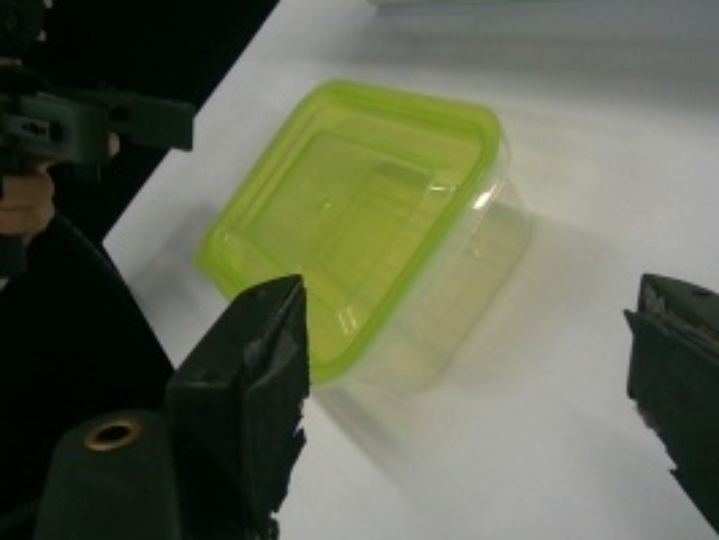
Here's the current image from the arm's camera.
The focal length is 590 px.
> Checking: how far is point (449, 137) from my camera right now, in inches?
8.3 inches
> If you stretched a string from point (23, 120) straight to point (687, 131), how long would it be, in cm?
27.1 centimetres
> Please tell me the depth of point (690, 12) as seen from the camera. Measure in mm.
218 millimetres
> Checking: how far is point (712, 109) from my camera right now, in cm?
19.2 centimetres
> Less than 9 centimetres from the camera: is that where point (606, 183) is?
No
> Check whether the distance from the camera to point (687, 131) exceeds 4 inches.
Yes
